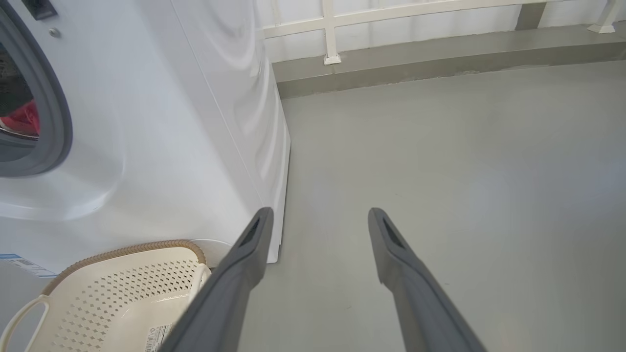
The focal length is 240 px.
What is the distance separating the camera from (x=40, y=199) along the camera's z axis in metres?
0.352

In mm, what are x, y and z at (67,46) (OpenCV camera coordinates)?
(-223, -138, 204)

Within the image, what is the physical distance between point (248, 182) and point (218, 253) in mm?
163

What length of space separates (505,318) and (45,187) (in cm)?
73.7

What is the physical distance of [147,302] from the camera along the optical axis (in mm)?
483

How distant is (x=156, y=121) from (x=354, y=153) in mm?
554

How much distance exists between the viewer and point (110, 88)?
0.222m

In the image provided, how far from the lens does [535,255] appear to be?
0.431 metres

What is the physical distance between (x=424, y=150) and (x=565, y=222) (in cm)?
34.3

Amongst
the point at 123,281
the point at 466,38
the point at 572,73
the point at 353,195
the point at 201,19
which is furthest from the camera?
the point at 466,38

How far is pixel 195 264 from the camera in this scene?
0.434 meters

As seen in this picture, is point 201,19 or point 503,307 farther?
point 503,307

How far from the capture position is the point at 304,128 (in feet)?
2.794

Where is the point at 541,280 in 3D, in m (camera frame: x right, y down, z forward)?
(0.400, 0.145, 0.401)

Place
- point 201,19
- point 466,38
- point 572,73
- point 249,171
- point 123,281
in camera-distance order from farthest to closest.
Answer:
1. point 466,38
2. point 572,73
3. point 123,281
4. point 249,171
5. point 201,19

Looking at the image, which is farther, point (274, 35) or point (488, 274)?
point (274, 35)

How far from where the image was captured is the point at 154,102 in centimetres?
23.0

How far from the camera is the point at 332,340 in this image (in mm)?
398

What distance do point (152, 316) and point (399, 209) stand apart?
564 mm

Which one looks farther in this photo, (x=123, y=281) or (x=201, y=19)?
(x=123, y=281)

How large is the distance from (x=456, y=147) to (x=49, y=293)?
3.053ft

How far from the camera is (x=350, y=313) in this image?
0.422 m

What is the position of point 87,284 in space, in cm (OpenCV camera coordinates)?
(-40.7, 15.8, 42.1)
